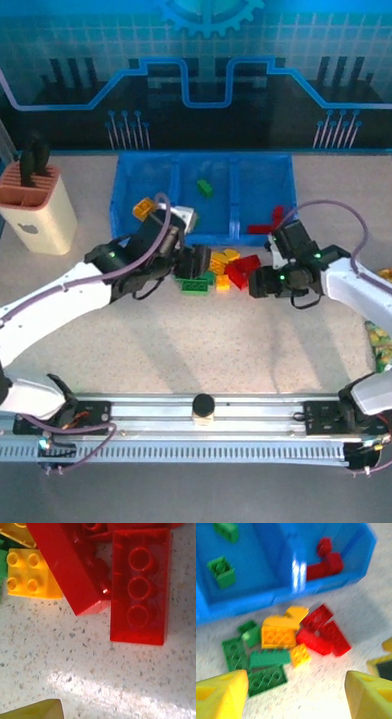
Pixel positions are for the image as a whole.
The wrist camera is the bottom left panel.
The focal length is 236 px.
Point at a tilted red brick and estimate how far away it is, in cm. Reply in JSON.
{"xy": [67, 561], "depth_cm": 13.2}
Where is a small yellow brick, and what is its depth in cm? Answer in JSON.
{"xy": [32, 573], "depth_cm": 15.2}
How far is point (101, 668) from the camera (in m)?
0.168
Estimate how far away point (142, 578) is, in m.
0.130
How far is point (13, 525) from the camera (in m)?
0.153
